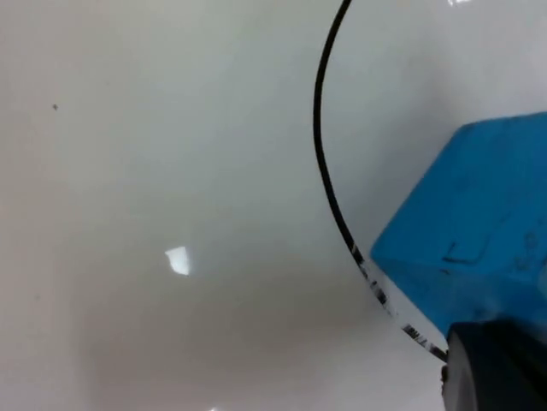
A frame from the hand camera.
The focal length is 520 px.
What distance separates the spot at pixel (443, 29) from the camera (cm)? Around 16.5 cm
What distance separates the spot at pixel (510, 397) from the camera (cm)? Around 8.5 cm
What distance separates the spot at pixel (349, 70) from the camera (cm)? Around 14.9 cm
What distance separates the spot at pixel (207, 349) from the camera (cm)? Around 13.3 cm
